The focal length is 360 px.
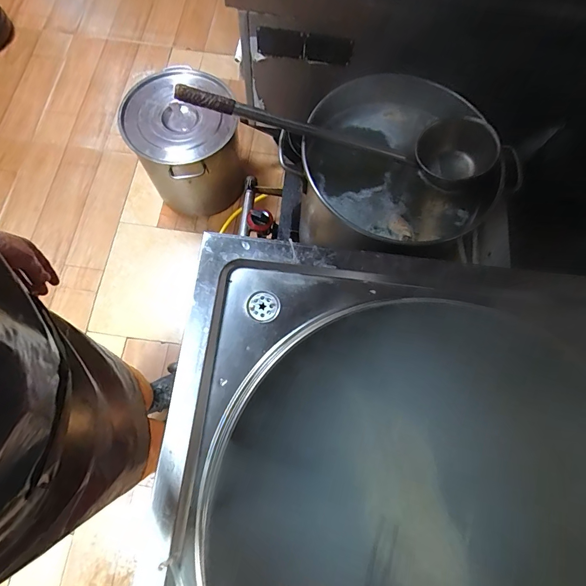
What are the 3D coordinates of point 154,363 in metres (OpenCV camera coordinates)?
(-0.492, 0.251, 1.288)

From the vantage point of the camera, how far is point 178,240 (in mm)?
1451

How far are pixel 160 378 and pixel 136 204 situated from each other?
0.726 m

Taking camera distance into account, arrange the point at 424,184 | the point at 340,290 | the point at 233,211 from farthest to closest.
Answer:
the point at 233,211
the point at 424,184
the point at 340,290

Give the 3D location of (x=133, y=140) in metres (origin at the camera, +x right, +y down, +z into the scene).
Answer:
(-0.510, -0.487, 1.158)

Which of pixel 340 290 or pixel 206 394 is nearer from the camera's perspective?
pixel 206 394

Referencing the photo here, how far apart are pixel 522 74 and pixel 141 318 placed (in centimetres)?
133.7

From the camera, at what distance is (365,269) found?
519 mm

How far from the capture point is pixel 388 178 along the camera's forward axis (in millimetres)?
726

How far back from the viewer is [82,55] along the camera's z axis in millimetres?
1740

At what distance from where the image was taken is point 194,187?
4.247ft

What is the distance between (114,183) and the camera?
1.562 m

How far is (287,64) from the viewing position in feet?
2.802

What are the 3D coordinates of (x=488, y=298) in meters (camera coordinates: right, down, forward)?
(0.271, 0.007, 0.502)

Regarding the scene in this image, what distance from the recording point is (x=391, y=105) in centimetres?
81.3

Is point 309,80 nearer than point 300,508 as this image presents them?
No

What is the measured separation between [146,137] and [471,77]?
0.943m

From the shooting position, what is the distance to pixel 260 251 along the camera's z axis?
51.5 cm

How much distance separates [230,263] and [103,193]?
52.18 inches

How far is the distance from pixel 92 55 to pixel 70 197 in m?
0.798

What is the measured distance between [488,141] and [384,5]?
36.0 cm

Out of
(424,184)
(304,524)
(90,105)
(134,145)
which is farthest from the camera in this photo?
(90,105)

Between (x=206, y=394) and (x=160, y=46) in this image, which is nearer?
(x=206, y=394)
